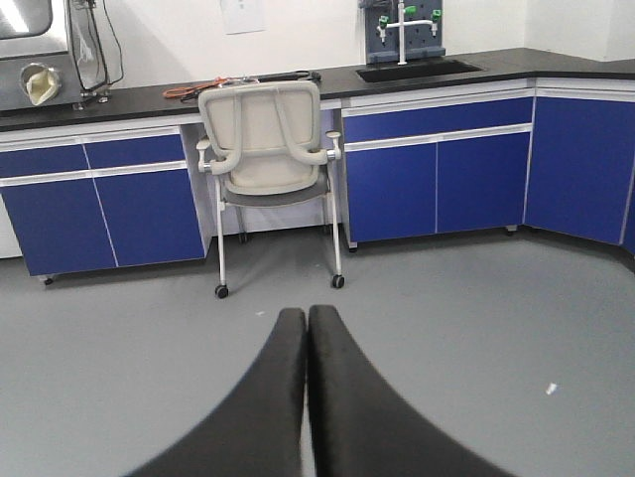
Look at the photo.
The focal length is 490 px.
> What is the distance between the camera and the point at (285,37)? Reply in plain English.
Approximately 2.48 metres.
> Find the pale wheeled chair. Give the pixel, then the depth in meters.
(269,149), 1.79 metres
> Please report the distance between the lens and the point at (313,44). Reply in plain English.
It's about 2.49 metres away.
> How far away does the dark counter at (516,60) sit from the point where this was shot? Reply in plain English.
The depth is 2.19 metres.
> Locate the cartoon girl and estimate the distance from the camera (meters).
The camera can't see the cartoon girl from here.
